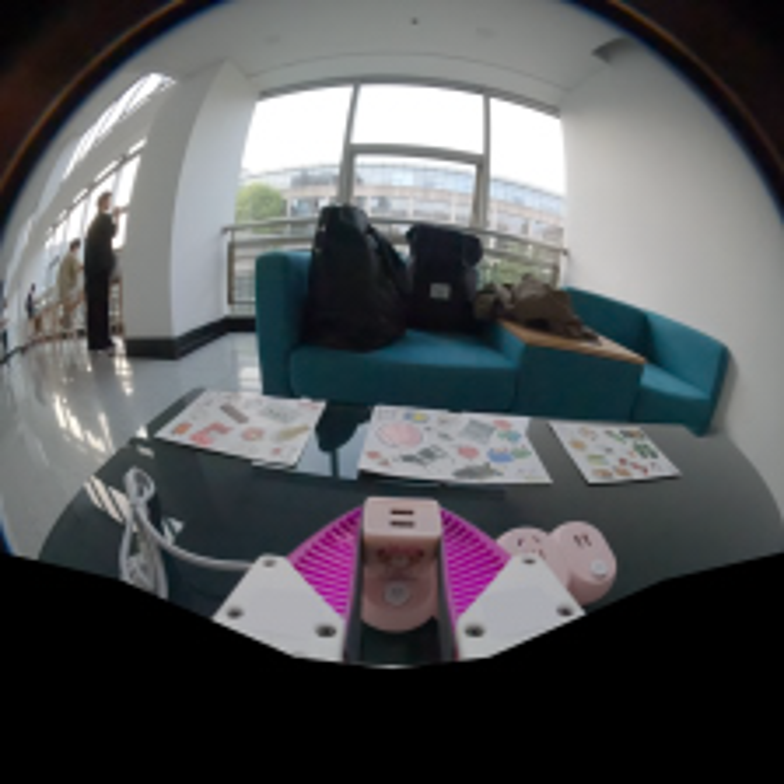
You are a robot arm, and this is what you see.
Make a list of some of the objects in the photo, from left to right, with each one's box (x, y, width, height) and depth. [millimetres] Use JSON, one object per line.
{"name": "sticker sheet", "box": [158, 392, 168, 77], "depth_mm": 358}
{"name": "teal sofa", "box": [256, 252, 384, 168], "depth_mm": 742}
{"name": "black backpack", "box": [304, 206, 106, 144], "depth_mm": 720}
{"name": "sticker sheet", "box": [360, 406, 190, 77], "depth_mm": 357}
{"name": "black backpack", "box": [406, 224, 77, 108], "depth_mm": 1070}
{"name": "brown bag", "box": [472, 276, 126, 64], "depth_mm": 790}
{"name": "sticker sheet", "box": [550, 424, 129, 59], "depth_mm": 346}
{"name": "pink round power strip", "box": [550, 522, 66, 84], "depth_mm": 166}

